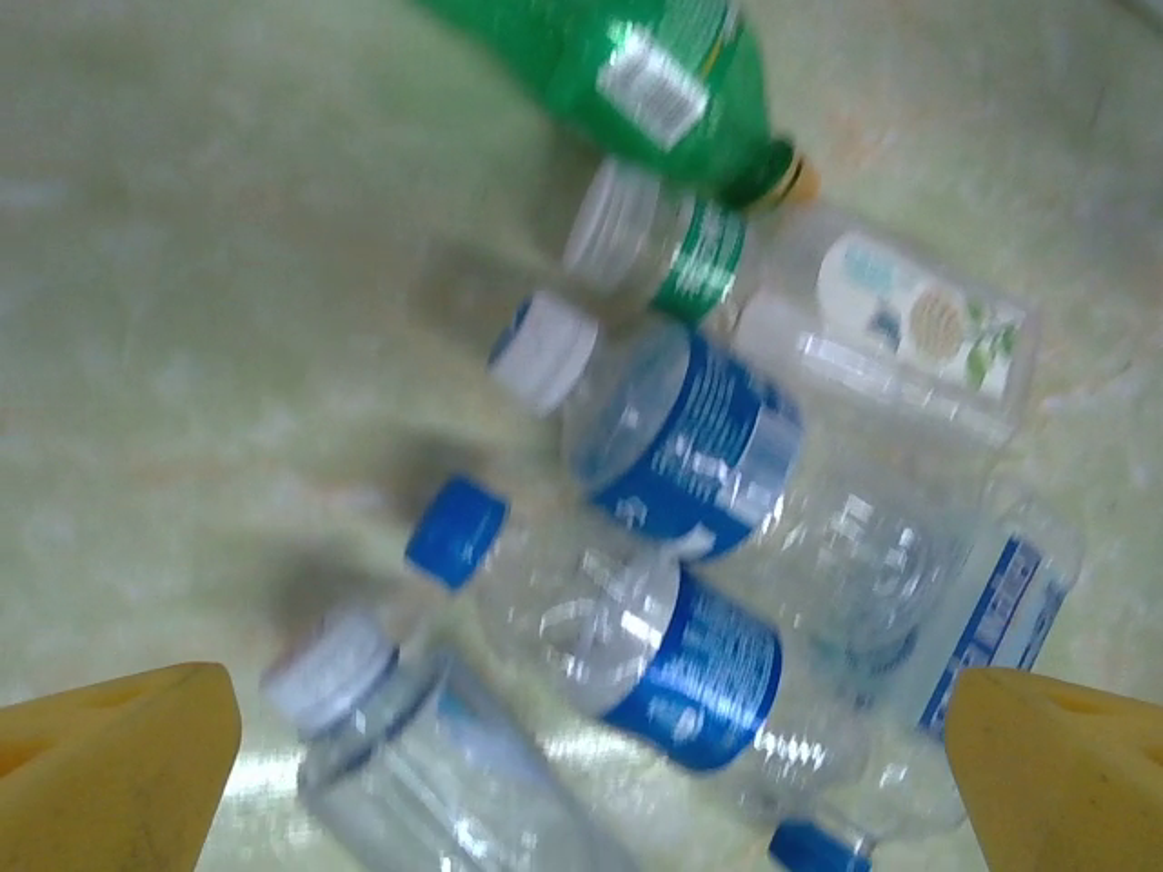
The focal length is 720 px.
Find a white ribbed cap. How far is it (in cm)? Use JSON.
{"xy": [542, 353], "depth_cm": 19.8}
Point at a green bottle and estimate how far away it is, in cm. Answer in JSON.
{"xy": [656, 77], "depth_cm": 20.4}
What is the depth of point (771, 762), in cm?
21.8
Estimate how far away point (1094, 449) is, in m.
0.352
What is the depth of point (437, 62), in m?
0.234
